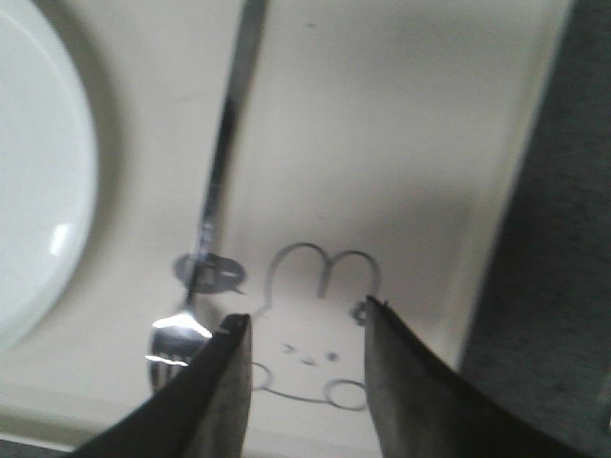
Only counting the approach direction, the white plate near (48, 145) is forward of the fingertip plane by 9.7 centimeters.
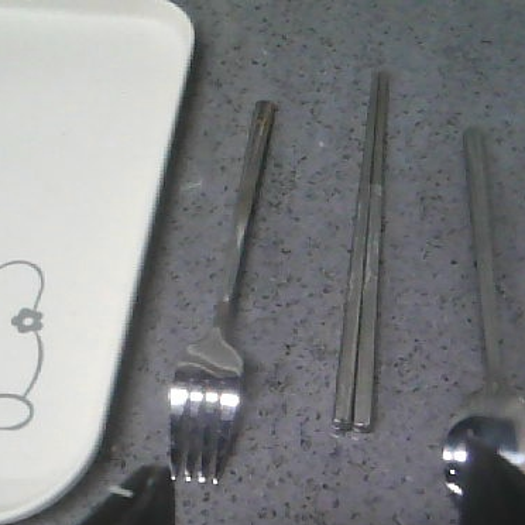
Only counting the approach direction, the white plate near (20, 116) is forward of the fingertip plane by 24.0 centimeters.
